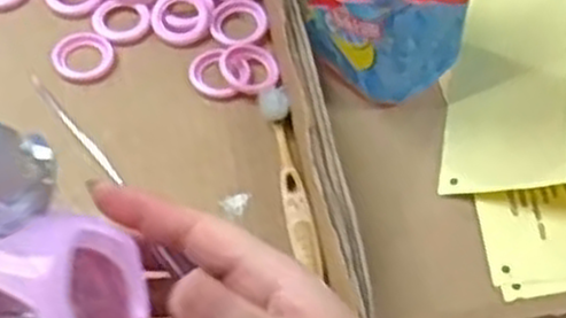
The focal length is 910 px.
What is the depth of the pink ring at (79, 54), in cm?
57.5
